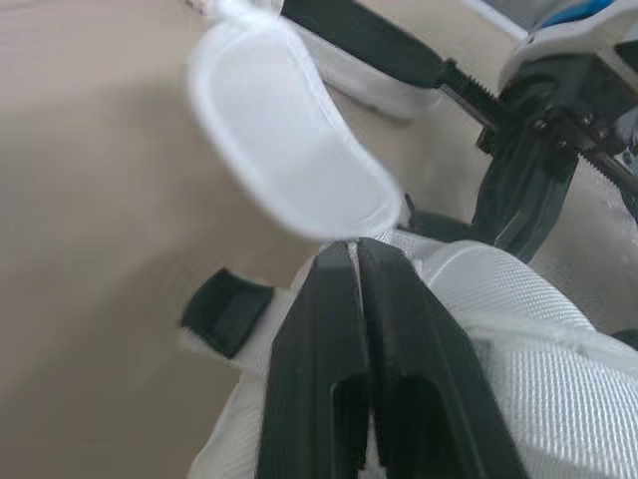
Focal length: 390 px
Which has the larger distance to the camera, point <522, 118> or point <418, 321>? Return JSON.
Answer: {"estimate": "point <522, 118>"}
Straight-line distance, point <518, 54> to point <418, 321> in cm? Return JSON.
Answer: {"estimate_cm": 18.6}
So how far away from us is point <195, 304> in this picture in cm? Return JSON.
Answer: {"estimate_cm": 9.5}
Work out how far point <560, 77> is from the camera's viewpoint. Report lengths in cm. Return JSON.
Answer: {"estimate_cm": 16.7}
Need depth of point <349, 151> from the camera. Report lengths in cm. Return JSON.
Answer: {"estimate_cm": 13.9}
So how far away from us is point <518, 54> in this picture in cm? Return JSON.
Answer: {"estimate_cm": 19.3}
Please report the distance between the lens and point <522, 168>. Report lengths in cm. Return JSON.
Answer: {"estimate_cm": 17.1}
